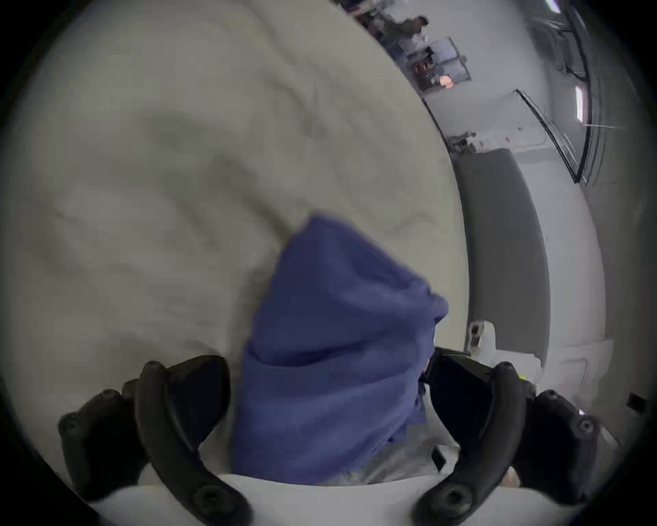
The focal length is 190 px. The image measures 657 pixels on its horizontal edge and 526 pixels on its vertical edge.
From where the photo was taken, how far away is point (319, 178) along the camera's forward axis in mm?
152

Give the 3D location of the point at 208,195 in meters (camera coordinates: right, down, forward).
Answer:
(-0.066, -0.038, 0.091)

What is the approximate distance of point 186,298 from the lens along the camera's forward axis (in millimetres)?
79

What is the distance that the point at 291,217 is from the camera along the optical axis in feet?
0.428

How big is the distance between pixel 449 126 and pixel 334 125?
331.12 inches

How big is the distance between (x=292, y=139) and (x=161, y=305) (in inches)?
5.75

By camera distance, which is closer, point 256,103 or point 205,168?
point 205,168

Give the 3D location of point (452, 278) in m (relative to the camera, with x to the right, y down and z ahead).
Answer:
(0.385, 0.046, 0.532)

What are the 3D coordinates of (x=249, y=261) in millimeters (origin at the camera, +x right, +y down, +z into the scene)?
(-45, -2, 106)

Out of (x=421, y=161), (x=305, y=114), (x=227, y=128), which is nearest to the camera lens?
(x=227, y=128)

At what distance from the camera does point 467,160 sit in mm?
1076

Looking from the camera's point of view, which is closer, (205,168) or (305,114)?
(205,168)

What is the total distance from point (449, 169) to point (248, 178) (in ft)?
3.964

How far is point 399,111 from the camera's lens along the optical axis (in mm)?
372

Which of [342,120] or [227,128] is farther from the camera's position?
[342,120]

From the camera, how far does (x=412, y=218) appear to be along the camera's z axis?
29.6 centimetres

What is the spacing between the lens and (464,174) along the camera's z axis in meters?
1.075

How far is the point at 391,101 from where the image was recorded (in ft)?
1.124

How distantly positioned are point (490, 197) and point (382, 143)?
46.52 inches

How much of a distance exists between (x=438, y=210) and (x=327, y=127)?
40.6 cm

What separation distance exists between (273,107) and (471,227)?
1.259m

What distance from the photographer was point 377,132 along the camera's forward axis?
9.80 inches

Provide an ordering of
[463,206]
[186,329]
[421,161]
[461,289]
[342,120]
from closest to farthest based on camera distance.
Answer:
1. [186,329]
2. [342,120]
3. [421,161]
4. [461,289]
5. [463,206]
